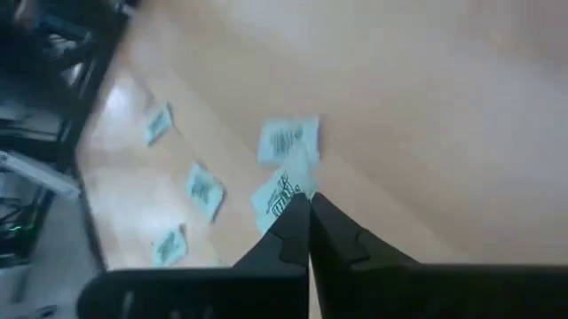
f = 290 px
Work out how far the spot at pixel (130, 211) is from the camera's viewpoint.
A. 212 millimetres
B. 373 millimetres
B
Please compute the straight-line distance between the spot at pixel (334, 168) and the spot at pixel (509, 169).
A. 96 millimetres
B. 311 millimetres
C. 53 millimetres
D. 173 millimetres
A
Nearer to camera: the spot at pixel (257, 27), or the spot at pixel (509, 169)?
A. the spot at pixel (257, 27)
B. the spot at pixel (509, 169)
B
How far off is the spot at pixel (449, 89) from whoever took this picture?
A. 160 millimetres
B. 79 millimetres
A
